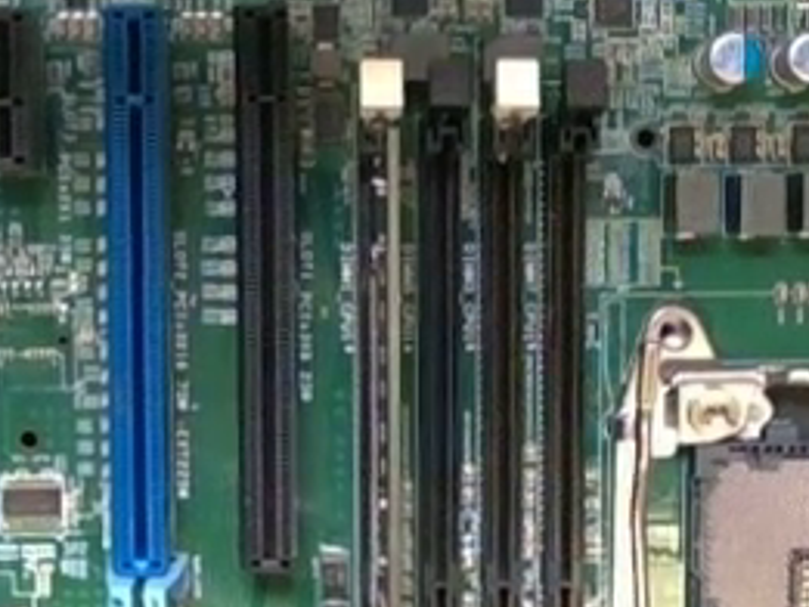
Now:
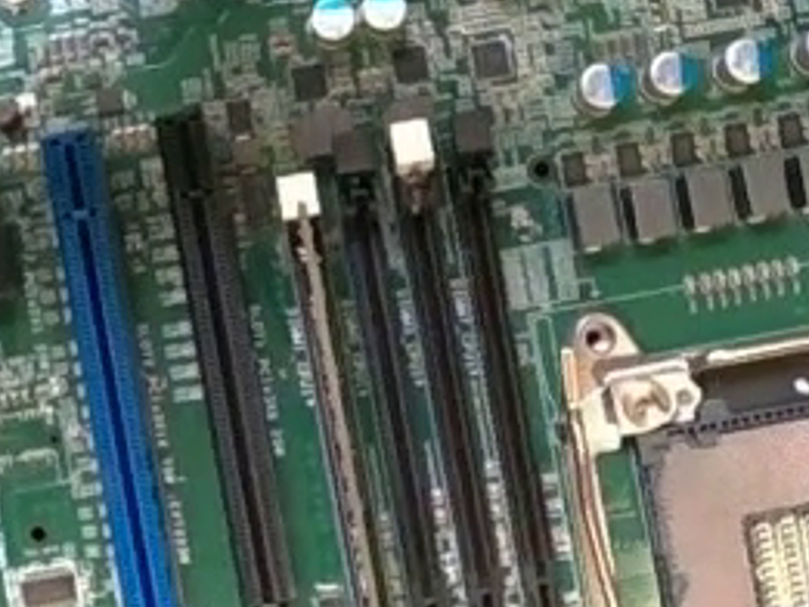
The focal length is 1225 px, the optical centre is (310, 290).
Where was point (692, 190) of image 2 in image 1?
[808, 190]
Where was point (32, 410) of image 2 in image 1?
[44, 304]
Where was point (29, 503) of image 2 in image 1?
[25, 404]
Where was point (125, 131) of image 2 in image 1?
[196, 16]
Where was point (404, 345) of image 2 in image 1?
[462, 304]
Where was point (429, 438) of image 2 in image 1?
[471, 409]
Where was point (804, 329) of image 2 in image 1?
out of view
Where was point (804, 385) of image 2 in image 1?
out of view
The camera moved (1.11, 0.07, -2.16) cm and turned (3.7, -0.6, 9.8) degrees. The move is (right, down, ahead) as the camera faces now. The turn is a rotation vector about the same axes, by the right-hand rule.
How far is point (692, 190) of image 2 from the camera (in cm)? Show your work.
Match in image 1: (808, 190)
Lens distortion: small
Without the rotation = (808, 190) rotated by (-3.7, 0.6, -9.8) degrees = (803, 184)
Disparity in x = 803 − 692 = 111 px
Pixels from centre = 803 − 310 = 493 px
Depth = (focal length × move right − pixels from centre × move ahead) ÷ disparity = (1225 × 1.11 − 493 × (-2.16)) ÷ 111 = (1359.75 − (-1064.88)) ÷ 111 = 2424.63 ÷ 111 = 21.8 cm
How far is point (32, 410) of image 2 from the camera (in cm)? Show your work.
Match in image 1: (44, 304)
Lens distortion: small
Without the rotation = (44, 304) rotated by (-3.7, 0.6, -9.8) degrees = (69, 427)
Disparity in x = 69 − 32 = 37 px
Pixels from centre = 69 − 310 = -241 px
Depth = (focal length × move right − pixels from centre × move ahead) ÷ disparity = (1225 × 1.11 − (-241) × (-2.16)) ÷ 37 = (1359.75 − 520.56) ÷ 37 = 839.19 ÷ 37 = 22.7 cm
